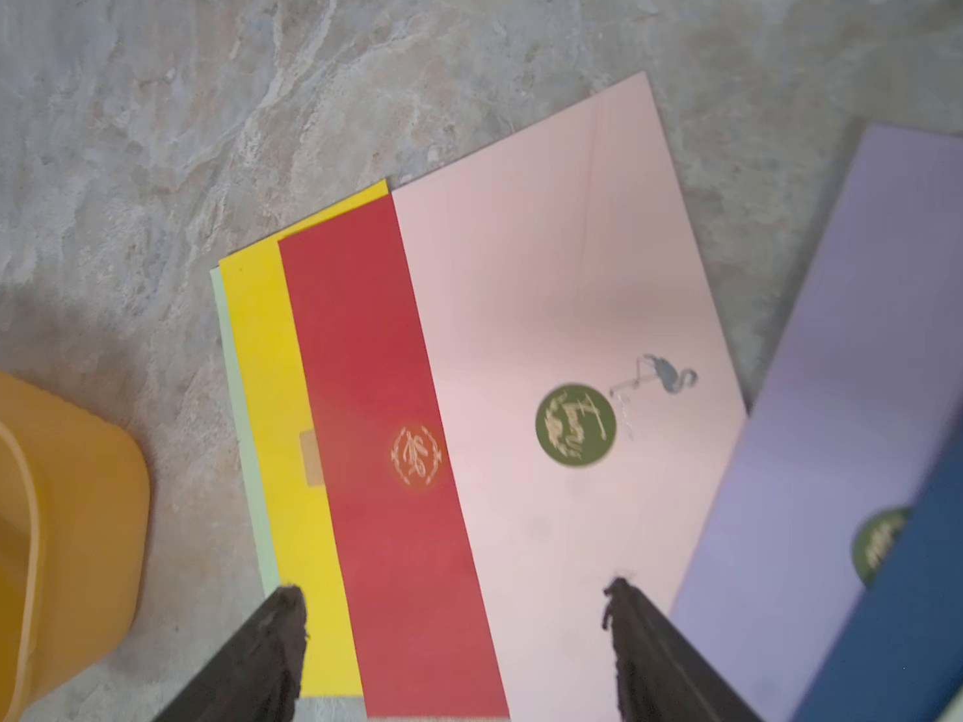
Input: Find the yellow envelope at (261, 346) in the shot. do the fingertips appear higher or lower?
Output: In the shot, the fingertips appear lower than the yellow envelope at (261, 346).
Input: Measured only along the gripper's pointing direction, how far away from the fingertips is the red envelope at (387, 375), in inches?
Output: 4.8 in.
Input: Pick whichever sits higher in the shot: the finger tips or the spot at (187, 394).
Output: The spot at (187, 394) is higher in the shot.
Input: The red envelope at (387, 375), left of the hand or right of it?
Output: Left, as far as I can tell.
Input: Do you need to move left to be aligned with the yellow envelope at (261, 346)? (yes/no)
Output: yes
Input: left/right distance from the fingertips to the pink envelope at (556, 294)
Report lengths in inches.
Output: Roughly 1.6 in to the right for the pink envelope at (556, 294).
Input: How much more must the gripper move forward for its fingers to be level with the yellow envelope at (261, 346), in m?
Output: The yellow envelope at (261, 346) is 0.155 m ahead.
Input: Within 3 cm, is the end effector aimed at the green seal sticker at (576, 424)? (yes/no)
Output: no
